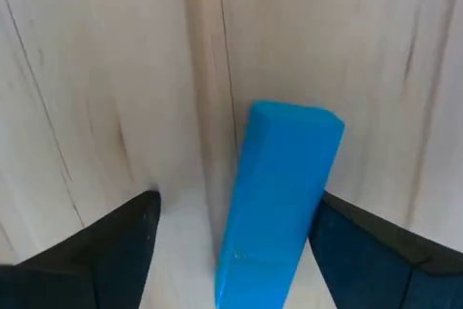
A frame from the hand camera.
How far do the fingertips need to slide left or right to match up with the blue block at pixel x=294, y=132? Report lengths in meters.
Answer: right 0.013 m
